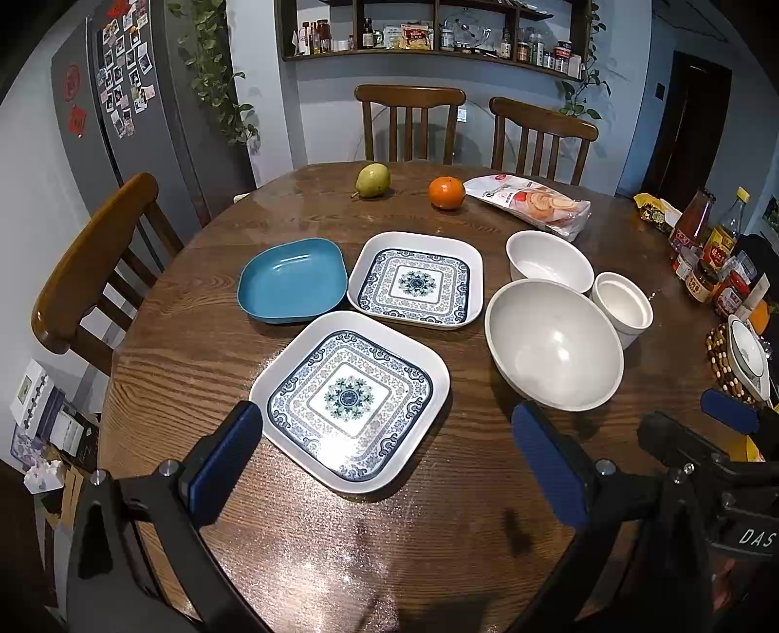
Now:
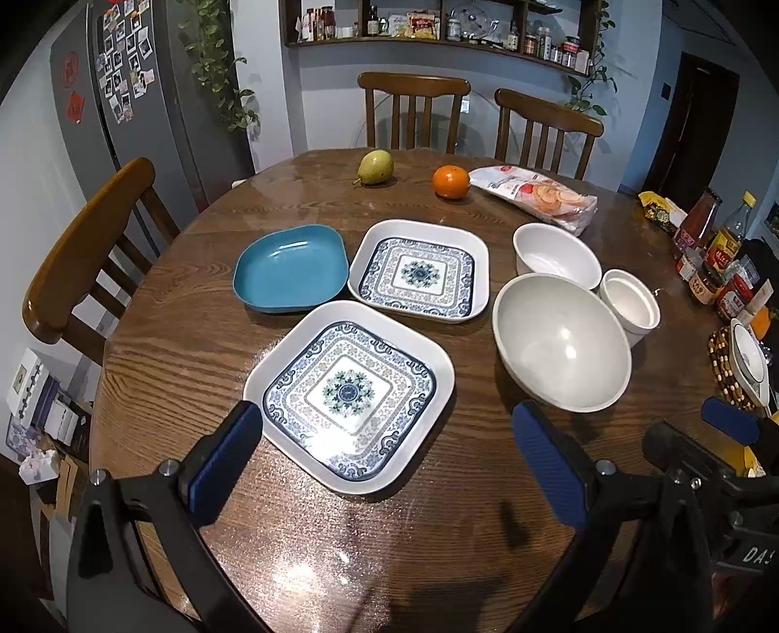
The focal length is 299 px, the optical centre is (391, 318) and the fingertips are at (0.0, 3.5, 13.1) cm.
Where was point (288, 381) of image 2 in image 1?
[291, 387]
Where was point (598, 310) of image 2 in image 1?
[590, 313]
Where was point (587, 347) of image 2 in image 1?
[580, 349]
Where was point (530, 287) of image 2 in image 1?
[522, 293]
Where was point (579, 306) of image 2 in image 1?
[571, 309]
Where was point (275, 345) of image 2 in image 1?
[279, 354]
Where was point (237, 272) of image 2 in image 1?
[241, 285]
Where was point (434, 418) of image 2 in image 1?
[430, 421]
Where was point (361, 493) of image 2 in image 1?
[361, 492]
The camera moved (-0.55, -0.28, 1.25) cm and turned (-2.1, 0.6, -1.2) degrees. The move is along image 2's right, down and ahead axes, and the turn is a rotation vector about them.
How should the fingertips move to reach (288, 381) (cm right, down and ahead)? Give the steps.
In image 1: (291, 387)
Lens distortion: small
Corrected for the turn = (291, 387) rotated by (2.1, -0.6, 1.2) degrees = (287, 374)
Shift in y = 374 - 381 = -7 px, too small to triangulate
Estimated depth ≈ 25.1 cm
Right of the camera ≈ -9.1 cm
Down from the camera ≈ 5.6 cm
From the fingertips = (right, down, depth) - fingertips = (-9.1, 5.6, 25.1) - (0.0, 3.5, 13.1) = (-9.1, 2.1, 12.0) cm
Would closing now pinch that exact spot? no
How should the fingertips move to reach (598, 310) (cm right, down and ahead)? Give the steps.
In image 1: (590, 313)
Lens distortion: too large to triangulate
Estimated depth ≈ 24.6 cm
Right of the camera ≈ 20.6 cm
Down from the camera ≈ -0.7 cm
From the fingertips = (right, down, depth) - fingertips = (20.6, -0.7, 24.6) - (0.0, 3.5, 13.1) = (20.6, -4.2, 11.5) cm
Would closing now pinch that exact spot? no
